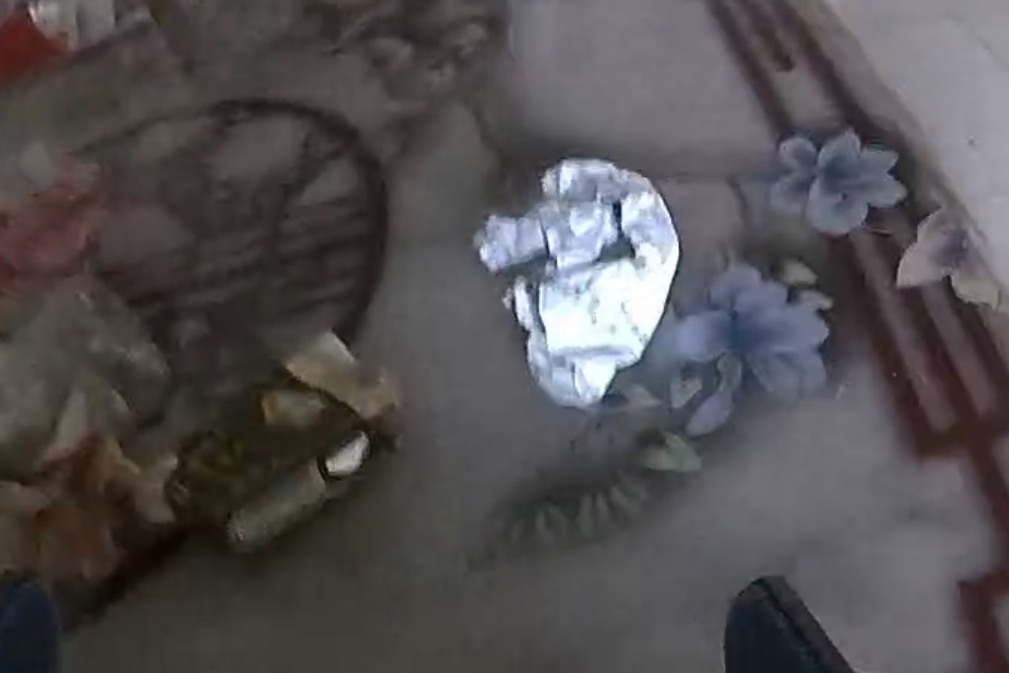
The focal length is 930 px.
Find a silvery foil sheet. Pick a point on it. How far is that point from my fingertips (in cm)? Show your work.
Where the fingertips would meet: pixel (398, 596), depth ≈ 12.9 cm
Silvery foil sheet: pixel (593, 254), depth ≈ 29.2 cm
Ahead = object depth - fingertip depth = 29.2 - 12.9 = 16.3 cm
Right of the fingertips ≈ 6.4 cm
Down from the fingertips ≈ -6.5 cm
Total distance = √(ahead² + right² + down²) = √(16.3² + 6.4² + (-6.5)²) = 18.7 cm
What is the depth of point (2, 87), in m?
0.85
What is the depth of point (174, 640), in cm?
29.8
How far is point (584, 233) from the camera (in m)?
0.30
